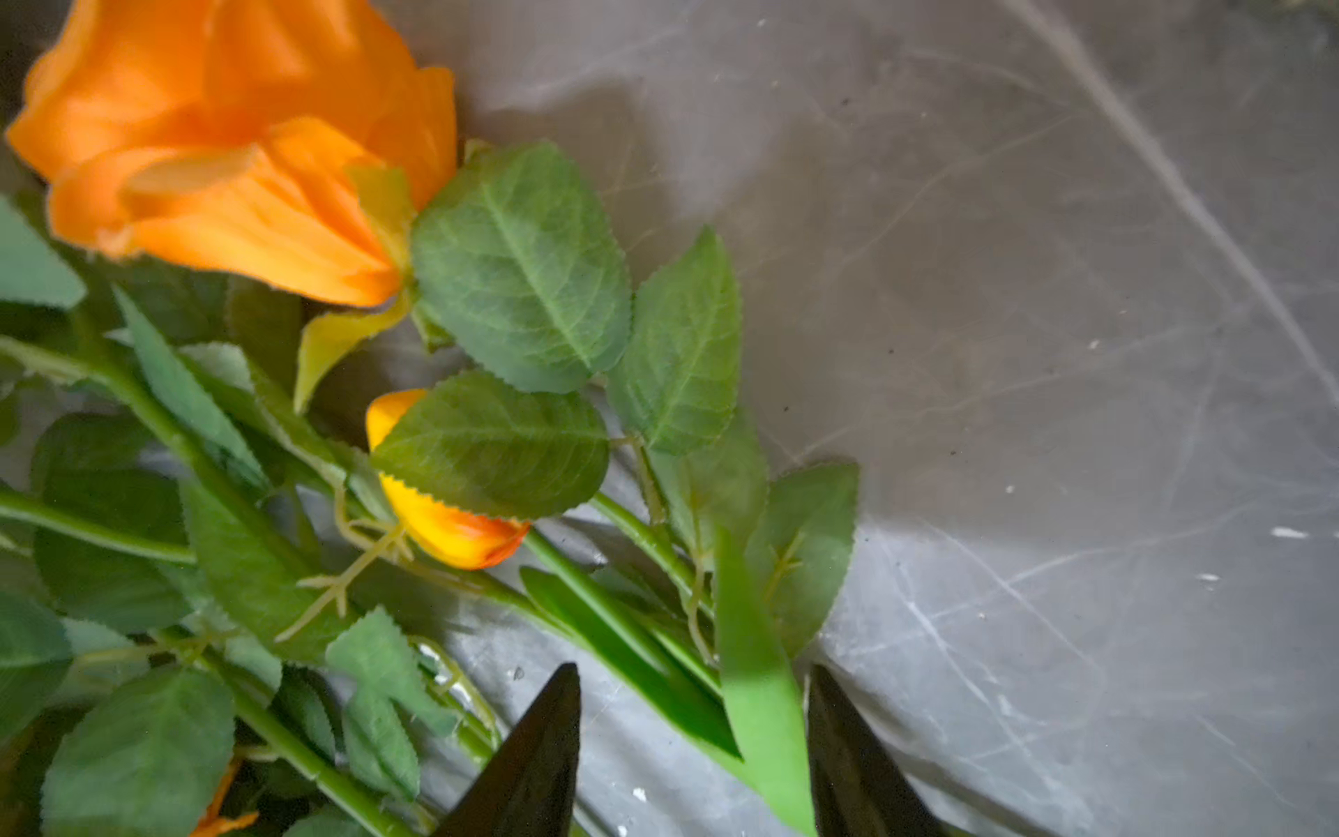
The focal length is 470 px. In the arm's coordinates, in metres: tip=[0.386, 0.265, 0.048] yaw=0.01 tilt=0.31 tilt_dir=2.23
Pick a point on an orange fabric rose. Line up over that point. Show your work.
Orange fabric rose: at (197, 120)
Going straight down, the gripper lands at: (708, 604)
Gap right in the image ≈ -0.076 m
Gap up in the image ≈ 0.097 m
Image right, in the arm's axes = (cos(yaw), sin(yaw)) = (cos(0.01), sin(0.01)) = (1.000, 0.010)
Image up, in the arm's axes = (-sin(yaw), cos(yaw)) = (-0.010, 1.000)
Move = gap right × image right + gap up × image up = -0.076 × (1.000, 0.010) + 0.097 × (-0.010, 1.000) = (-0.077, 0.096) m
Goal = tip + move = (0.386, 0.265) + (-0.077, 0.096) = (0.309, 0.361) m
Distance to move = √((-0.077)² + 0.096²) = 0.123 m
Lined up before the move (within 0.02 m)? 0.123 ≥ 0.02, so no
